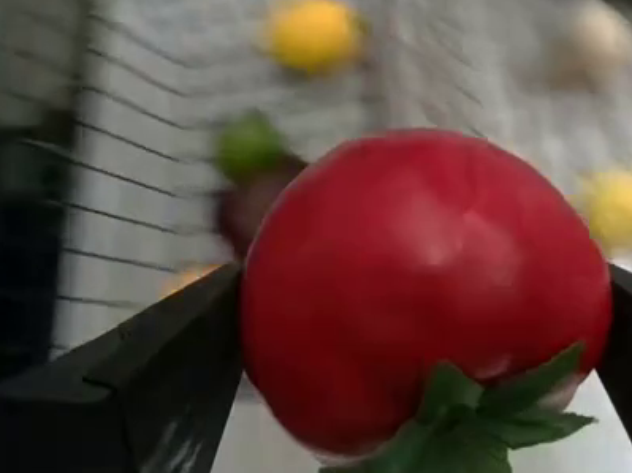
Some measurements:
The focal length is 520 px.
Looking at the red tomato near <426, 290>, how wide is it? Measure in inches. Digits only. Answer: 1.6
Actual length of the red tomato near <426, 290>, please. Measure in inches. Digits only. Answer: 2.4
